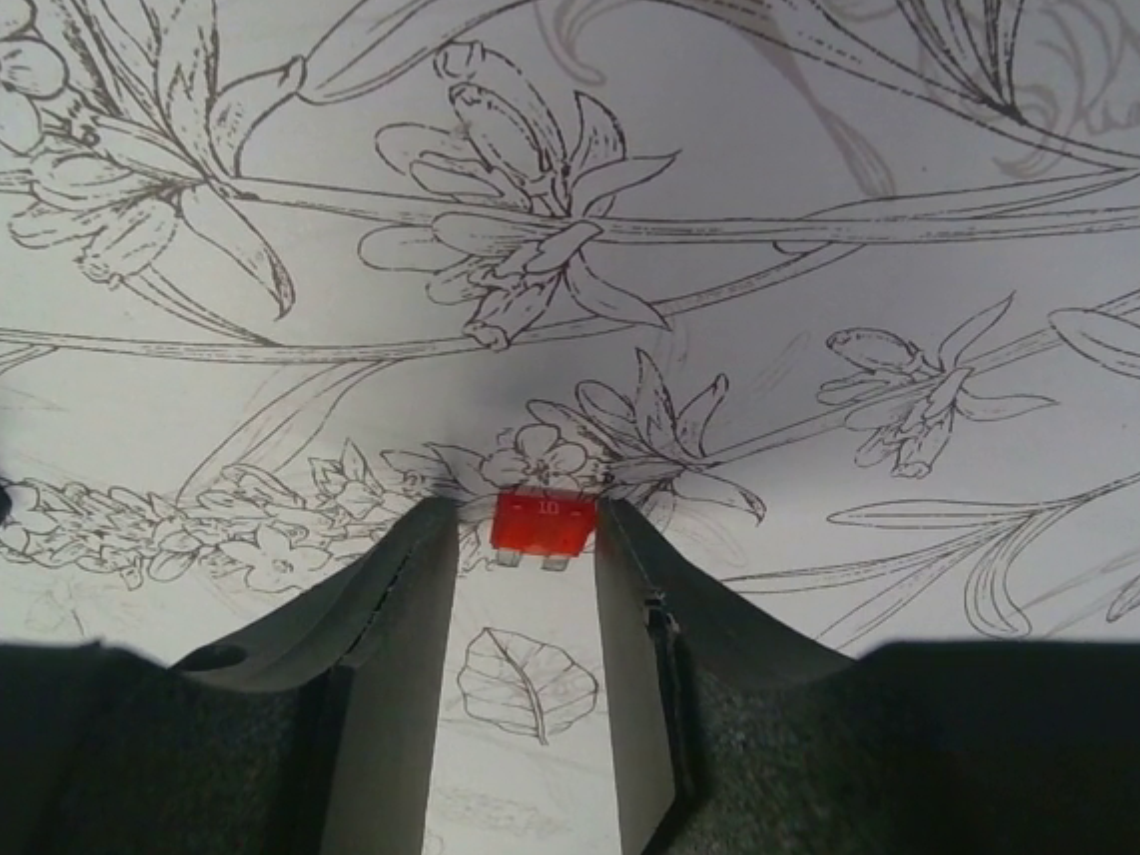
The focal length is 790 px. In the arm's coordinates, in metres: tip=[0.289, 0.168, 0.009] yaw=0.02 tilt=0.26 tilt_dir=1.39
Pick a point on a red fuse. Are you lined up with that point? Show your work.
Red fuse: pixel (546, 524)
Spot straight below the gripper: (507, 515)
Offset right in the picture ~ 0.007 m
Offset up in the picture ~ -0.002 m
Picture right, in the arm's axes = (cos(yaw), sin(yaw)) = (cos(0.02), sin(0.02)) = (1.000, 0.020)
Picture up, in the arm's axes = (-sin(yaw), cos(yaw)) = (-0.020, 1.000)
Move = offset right * picture right + offset up * picture up = 0.007 * (1.000, 0.020) + (-0.002) * (-0.020, 1.000) = (0.007, -0.002) m
Goal = tip + move = (0.289, 0.168) + (0.007, -0.002) = (0.296, 0.166) m
Length of the move = sqrt(0.007**2 + (-0.002)**2) = 0.007 m
Lined up (within 0.02 m)? 0.007 < 0.02, so yes
